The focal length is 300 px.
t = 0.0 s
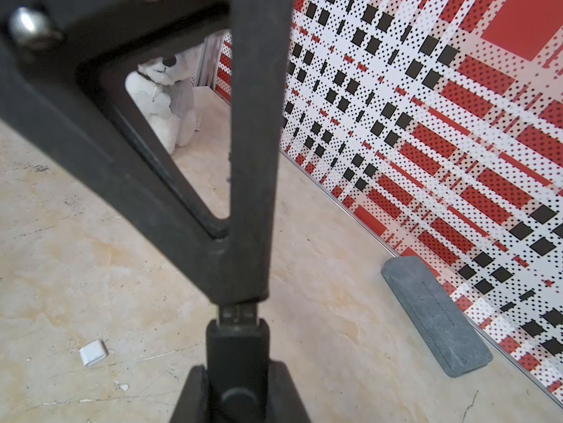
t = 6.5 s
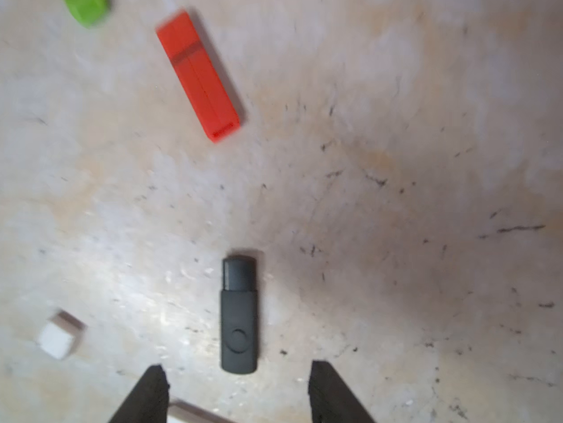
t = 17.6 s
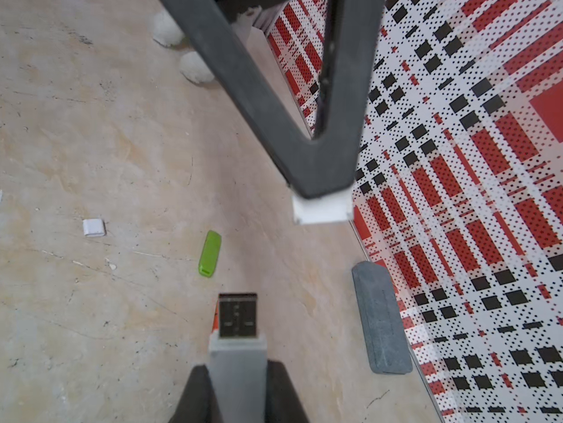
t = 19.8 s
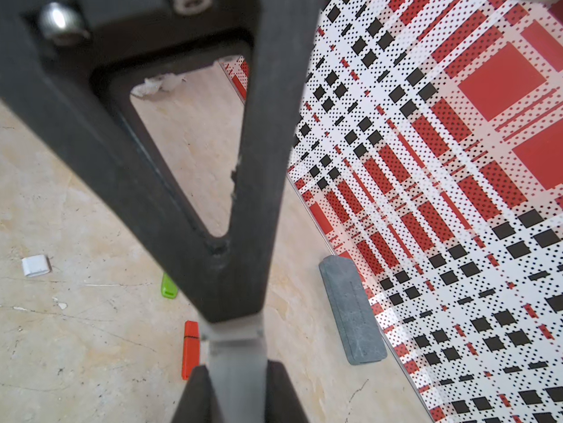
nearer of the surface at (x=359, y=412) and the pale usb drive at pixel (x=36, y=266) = pale usb drive at pixel (x=36, y=266)
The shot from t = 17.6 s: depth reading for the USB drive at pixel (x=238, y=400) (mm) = 90
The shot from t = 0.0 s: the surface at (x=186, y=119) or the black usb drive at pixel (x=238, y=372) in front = black usb drive at pixel (x=238, y=372)
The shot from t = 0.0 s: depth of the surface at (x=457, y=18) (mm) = 468
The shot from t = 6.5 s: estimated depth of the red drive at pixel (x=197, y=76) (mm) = 137
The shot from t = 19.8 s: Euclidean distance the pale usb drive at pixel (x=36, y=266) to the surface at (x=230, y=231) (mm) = 285
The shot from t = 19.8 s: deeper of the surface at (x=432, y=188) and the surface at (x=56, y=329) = surface at (x=432, y=188)
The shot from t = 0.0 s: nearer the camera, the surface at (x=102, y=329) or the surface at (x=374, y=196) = surface at (x=102, y=329)
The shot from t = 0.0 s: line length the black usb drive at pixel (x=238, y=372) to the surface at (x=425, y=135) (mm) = 536
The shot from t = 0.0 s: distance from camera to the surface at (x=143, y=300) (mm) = 317
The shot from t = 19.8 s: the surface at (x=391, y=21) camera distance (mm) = 540
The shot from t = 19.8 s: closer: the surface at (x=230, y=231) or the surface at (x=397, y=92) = surface at (x=230, y=231)
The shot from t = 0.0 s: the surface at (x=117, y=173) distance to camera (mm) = 56
